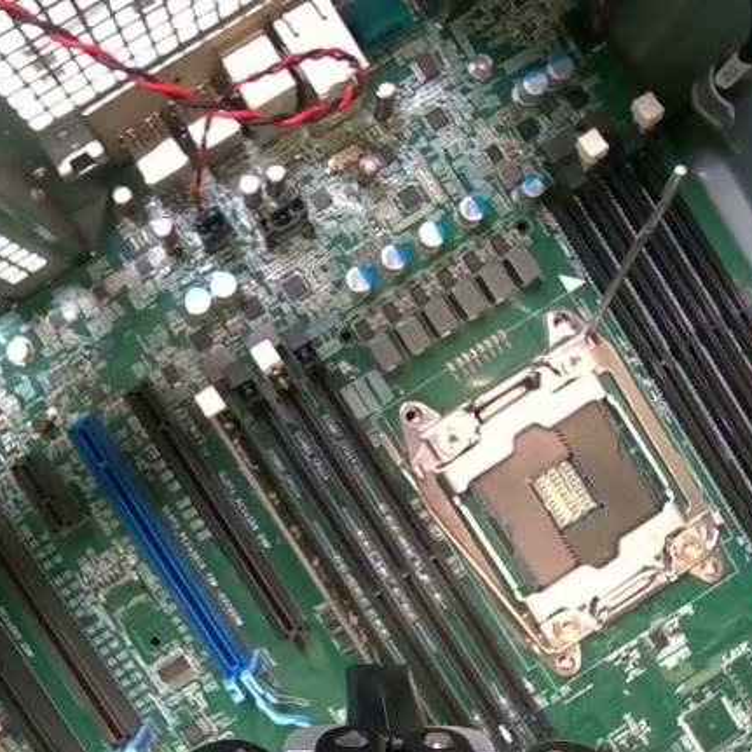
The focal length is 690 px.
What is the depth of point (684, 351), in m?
0.215
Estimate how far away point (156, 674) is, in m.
0.217
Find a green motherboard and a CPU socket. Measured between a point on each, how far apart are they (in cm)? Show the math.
Green motherboard: at (707, 684), depth ≈ 22.4 cm
CPU socket: at (557, 480), depth ≈ 22.0 cm
Difference across the image ≈ 8.5 cm
Depth difference = 22.4 - 22.0 = 0.4 cm
Total distance = √(difference across the image² + depth difference²) = √(8.5² + 0.4²) = 8.5 cm
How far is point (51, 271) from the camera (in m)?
0.207
